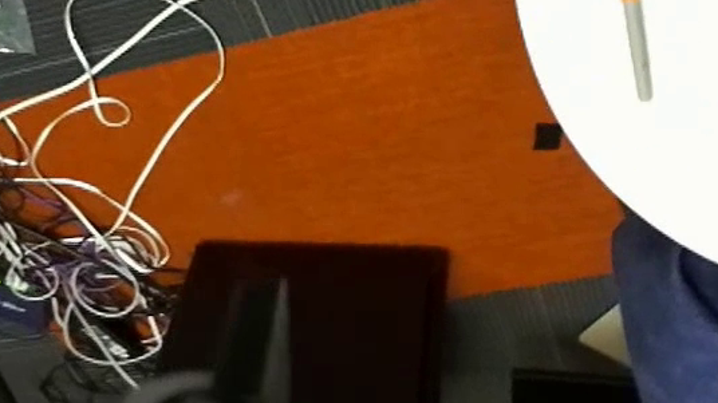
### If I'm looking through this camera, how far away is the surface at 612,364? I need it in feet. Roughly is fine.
6 ft

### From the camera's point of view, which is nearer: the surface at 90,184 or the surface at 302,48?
the surface at 302,48

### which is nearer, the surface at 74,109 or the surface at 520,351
the surface at 74,109

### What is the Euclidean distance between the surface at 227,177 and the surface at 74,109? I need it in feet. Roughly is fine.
1 ft

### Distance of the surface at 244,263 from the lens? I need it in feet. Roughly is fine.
6 ft

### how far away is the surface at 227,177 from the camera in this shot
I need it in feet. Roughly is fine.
6 ft

